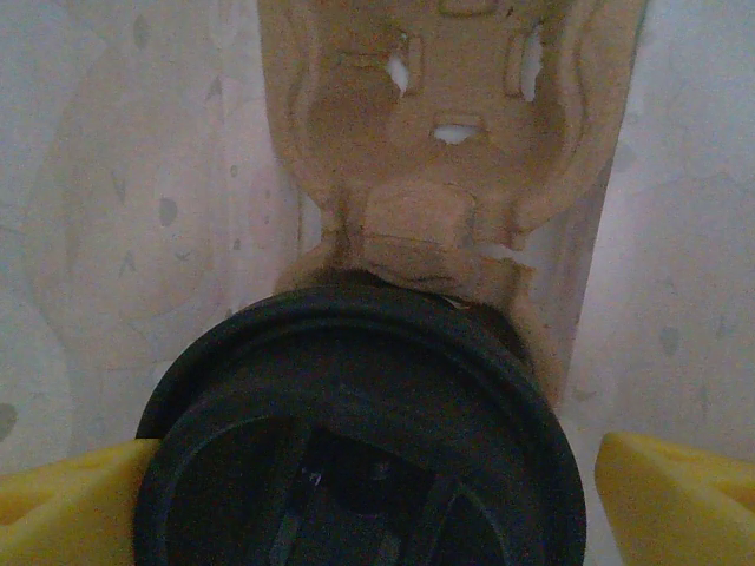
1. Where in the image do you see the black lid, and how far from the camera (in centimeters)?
[355, 426], 7 centimeters
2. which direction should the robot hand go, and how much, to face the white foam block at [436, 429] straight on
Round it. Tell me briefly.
I don't see the white foam block anywhere in the frame.
